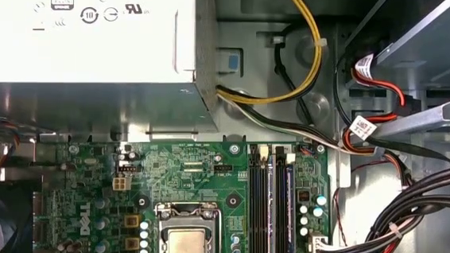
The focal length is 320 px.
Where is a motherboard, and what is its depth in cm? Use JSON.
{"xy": [163, 230], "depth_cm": 25.5}
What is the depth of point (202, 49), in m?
0.15
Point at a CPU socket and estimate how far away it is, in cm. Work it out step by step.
Position in the image: (189, 226)
Endpoints: (159, 247), (219, 244)
Size in pixels = √((219 − 159)² + (247 − 244)²) = 60 px
Actual size ≈ 4.8 cm
Distance = focal length × actual size / size in pixels = 320 × 4.8 / 60 = 25.6 cm
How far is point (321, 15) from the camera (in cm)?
26.7
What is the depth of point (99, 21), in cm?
12.2
